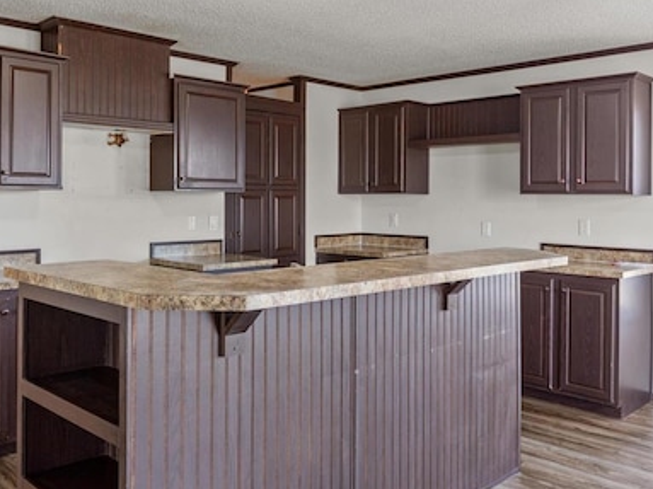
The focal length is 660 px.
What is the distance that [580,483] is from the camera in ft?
11.0

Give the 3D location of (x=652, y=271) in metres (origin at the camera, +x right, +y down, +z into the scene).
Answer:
(2.26, 0.18, 4.74)

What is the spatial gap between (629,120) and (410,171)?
1.88 m

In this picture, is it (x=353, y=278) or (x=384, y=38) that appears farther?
(x=384, y=38)

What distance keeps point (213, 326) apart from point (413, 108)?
428 cm

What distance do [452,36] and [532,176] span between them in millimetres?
1214

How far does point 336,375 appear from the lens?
7.86 feet

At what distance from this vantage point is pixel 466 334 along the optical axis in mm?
3044

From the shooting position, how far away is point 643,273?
4.67 metres

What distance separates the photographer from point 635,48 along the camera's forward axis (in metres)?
4.79

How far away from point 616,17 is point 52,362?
12.4 feet

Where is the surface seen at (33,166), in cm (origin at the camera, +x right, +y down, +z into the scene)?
(-172, -46, 375)

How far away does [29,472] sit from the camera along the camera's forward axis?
229 cm

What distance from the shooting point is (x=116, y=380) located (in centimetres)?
225

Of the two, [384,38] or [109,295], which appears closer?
[109,295]

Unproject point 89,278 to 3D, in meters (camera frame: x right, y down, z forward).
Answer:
(-0.73, 0.10, 1.99)

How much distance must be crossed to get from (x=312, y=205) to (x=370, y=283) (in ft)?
13.4

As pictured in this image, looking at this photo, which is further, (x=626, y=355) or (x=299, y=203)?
(x=299, y=203)

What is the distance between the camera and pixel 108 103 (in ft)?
13.7

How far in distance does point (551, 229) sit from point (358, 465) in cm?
337

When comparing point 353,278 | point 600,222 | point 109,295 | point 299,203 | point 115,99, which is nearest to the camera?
point 109,295

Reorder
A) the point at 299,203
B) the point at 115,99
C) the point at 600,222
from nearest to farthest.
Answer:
the point at 115,99 → the point at 600,222 → the point at 299,203

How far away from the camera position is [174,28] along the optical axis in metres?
4.22
